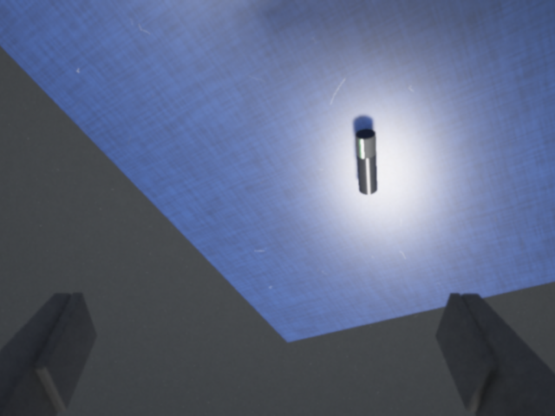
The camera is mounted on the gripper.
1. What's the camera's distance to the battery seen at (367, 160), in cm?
29.7
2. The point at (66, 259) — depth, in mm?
1893
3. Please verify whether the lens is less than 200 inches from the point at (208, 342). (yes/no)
yes
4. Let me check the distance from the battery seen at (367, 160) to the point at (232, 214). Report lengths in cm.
12.8
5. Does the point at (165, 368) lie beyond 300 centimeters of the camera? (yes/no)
no
